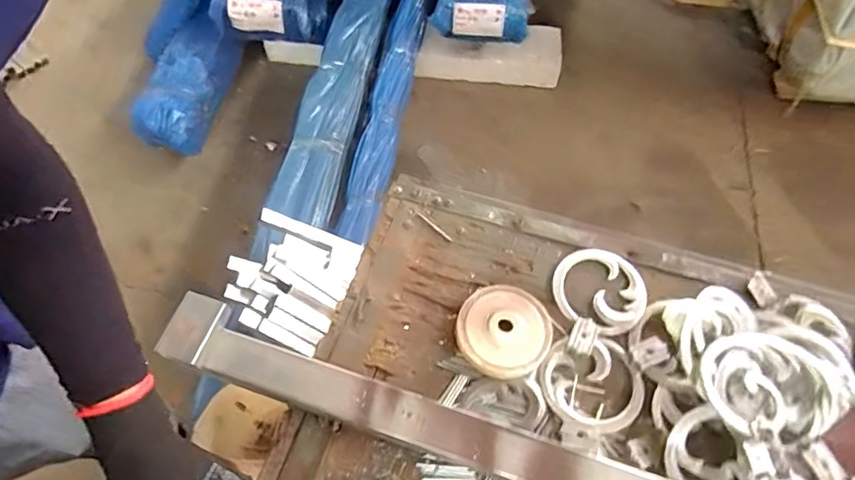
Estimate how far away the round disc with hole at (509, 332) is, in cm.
55.2
